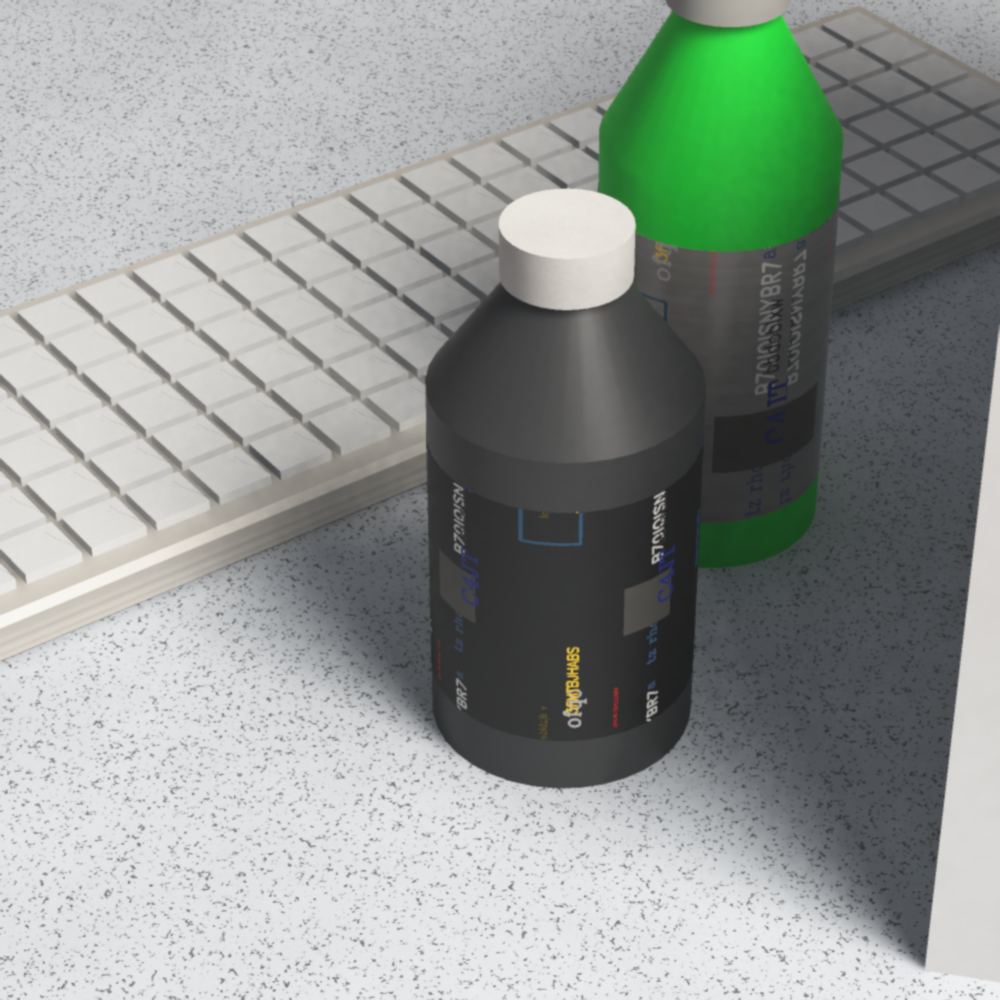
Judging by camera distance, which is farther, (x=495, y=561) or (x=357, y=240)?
(x=357, y=240)

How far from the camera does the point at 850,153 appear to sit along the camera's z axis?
2.973 ft

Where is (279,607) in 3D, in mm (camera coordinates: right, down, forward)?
(-57, 28, 751)

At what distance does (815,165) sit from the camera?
2.309 feet

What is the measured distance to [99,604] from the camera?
74.1cm

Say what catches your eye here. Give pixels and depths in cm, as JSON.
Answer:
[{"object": "keyboard", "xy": [345, 319], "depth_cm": 83.6}]

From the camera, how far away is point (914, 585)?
2.484ft

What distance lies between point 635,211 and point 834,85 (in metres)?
0.25

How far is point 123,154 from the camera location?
0.94m

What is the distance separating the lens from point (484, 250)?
2.822 ft

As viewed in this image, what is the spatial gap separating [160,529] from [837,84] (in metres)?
0.31

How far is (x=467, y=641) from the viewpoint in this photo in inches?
26.74

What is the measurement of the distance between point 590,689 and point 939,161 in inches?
11.56

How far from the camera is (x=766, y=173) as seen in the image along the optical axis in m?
0.70

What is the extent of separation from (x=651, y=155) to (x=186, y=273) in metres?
0.20

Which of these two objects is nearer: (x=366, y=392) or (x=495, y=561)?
(x=495, y=561)

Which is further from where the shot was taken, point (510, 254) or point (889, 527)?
point (889, 527)

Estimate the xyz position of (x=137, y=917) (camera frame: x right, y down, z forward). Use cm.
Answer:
(-8.2, 9.5, 65.9)
